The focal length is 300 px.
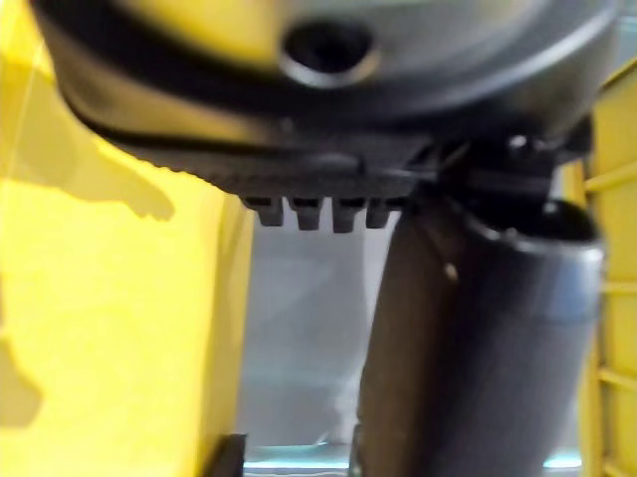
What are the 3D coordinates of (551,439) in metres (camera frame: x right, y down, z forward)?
(0.038, 0.032, 0.051)

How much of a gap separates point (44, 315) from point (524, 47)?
187mm

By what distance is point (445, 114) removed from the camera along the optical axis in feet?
0.148

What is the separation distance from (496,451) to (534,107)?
0.057m

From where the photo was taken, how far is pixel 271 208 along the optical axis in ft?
0.382

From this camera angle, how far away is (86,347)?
0.506 feet

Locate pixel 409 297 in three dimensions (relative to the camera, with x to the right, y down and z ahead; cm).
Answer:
(1.6, 0.9, 6.0)

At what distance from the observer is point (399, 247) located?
2.63 inches

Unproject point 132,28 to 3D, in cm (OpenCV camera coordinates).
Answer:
(-2.7, -3.1, 4.0)

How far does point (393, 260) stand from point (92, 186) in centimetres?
15.8

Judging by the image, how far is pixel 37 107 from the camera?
0.381ft

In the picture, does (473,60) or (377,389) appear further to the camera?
(377,389)

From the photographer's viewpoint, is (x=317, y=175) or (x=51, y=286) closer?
(x=317, y=175)

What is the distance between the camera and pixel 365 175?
5.8 cm

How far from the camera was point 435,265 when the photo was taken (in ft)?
0.172

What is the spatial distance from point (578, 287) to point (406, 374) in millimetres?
34

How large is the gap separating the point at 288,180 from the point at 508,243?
42 millimetres

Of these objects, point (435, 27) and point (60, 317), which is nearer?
point (435, 27)

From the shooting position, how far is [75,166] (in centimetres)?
13.7

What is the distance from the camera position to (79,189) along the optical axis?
0.140m

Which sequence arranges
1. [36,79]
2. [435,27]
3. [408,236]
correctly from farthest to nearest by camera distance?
[36,79] > [408,236] > [435,27]

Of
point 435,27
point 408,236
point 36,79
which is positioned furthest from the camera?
point 36,79
